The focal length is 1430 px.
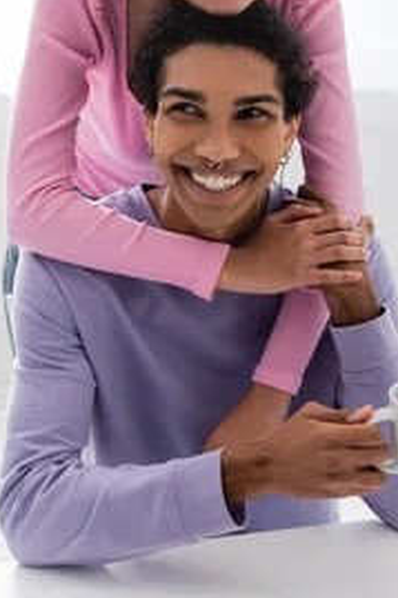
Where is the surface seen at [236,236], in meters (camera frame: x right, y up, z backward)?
(0.04, 0.07, -1.54)

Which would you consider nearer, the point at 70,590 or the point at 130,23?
the point at 70,590

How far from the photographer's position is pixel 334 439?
48.3 inches

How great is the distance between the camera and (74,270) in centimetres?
153

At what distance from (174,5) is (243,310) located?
0.33 m

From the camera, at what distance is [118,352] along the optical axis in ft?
4.92

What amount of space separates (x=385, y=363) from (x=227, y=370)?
0.18 meters

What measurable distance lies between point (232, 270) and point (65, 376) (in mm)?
201

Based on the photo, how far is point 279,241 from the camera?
58.4 inches

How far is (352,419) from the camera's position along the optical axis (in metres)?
1.23

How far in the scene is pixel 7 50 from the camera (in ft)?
10.7

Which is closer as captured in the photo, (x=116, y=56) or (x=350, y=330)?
(x=350, y=330)

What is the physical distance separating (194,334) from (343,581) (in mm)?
382

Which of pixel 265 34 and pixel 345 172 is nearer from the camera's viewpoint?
pixel 265 34

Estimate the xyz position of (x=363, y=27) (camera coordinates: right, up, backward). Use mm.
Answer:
(395, 650, -3425)

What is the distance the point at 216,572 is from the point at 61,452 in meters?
0.23

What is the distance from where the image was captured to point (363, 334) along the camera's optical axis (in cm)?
146

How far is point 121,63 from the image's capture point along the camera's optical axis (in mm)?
1759

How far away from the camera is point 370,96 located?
3.47 metres

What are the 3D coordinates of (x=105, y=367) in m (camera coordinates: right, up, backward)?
(-0.10, -0.07, -1.49)

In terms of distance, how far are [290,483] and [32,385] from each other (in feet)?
1.05
